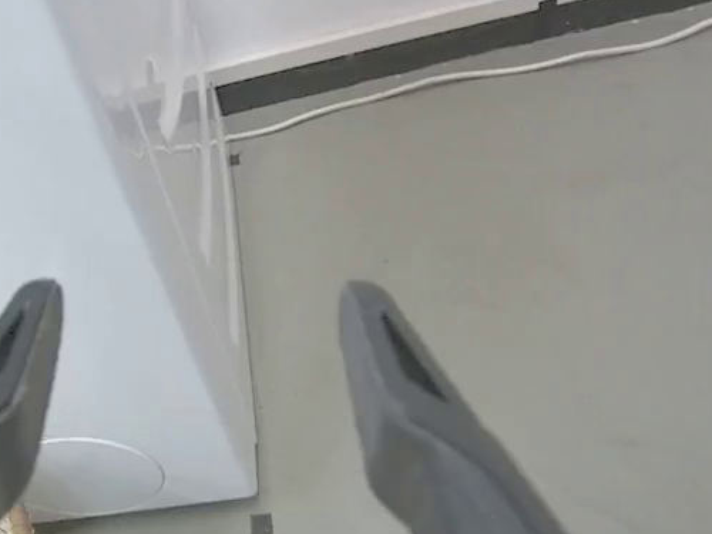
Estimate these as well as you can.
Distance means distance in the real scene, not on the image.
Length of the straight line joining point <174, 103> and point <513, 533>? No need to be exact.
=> 0.44 meters
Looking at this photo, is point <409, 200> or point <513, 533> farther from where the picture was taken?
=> point <409, 200>
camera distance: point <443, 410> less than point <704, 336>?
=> yes
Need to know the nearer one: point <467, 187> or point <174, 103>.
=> point <174, 103>
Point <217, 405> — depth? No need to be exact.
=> 0.42 meters
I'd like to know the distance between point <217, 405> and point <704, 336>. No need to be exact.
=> 0.40 meters
